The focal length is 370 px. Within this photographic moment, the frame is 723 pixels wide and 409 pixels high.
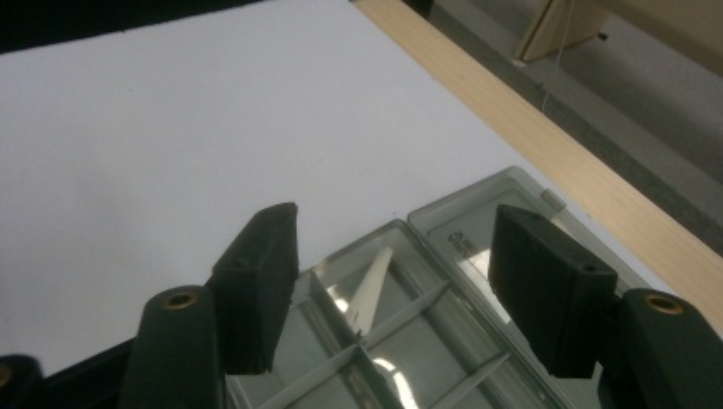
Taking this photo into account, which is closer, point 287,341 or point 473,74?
point 287,341

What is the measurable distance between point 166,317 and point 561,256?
73 millimetres

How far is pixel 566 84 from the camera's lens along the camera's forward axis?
1.522 m

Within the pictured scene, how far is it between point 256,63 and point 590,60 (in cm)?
178.4

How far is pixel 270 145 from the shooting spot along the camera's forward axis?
0.306 metres

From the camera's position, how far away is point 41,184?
10.20 inches

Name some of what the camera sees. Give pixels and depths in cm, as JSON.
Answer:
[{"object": "lid", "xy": [476, 234], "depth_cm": 26.3}, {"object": "slanted pale strip", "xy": [370, 287], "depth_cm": 22.5}]

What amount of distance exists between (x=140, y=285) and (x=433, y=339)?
0.185 metres

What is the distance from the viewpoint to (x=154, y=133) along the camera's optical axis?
0.297 meters

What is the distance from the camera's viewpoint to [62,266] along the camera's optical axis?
0.229 m

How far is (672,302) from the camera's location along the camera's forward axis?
65 mm

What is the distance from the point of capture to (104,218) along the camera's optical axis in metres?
0.250

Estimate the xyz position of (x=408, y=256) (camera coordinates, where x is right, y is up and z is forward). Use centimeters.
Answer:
(3.1, -3.4, 24.3)

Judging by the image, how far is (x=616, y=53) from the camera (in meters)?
1.713

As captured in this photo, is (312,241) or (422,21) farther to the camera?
(422,21)

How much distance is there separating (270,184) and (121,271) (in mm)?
112

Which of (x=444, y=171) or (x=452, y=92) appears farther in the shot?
(x=452, y=92)

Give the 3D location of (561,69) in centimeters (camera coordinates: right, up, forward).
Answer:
(86.2, 58.1, 158.1)
